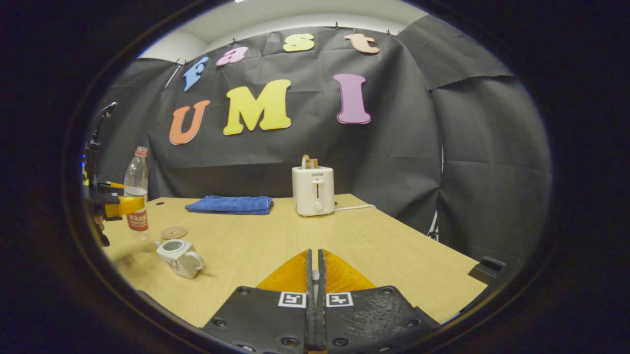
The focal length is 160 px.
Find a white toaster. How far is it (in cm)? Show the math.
Location: (313, 180)
Opposite edges: (293, 191), (334, 190)
Apparent size = √((334 - 293)² + (191 - 190)²) = 41 px
True size ≈ 13.1 cm
Depth = focal length × true size / apparent size = 160 × 13.1 / 41 = 51.1 cm
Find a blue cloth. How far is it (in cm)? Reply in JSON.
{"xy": [215, 204], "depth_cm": 56.8}
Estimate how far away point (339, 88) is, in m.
0.642
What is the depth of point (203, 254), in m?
0.260
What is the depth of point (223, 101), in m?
0.690
